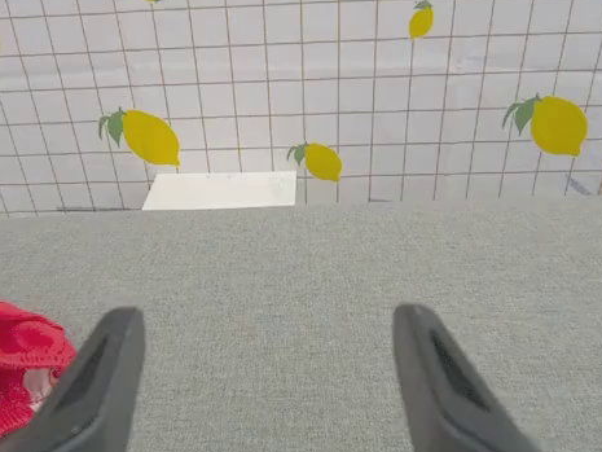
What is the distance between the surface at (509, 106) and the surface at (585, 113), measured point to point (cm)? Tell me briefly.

The estimated distance from the surface at (585, 113) to the surface at (509, 106) is 10.9 centimetres.

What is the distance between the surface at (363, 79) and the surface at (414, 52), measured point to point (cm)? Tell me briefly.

The estimated distance from the surface at (414, 52) to the surface at (363, 79) is 7.6 centimetres.

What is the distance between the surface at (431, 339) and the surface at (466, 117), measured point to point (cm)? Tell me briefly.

The estimated distance from the surface at (466, 117) to the surface at (431, 339) is 87.6 centimetres.

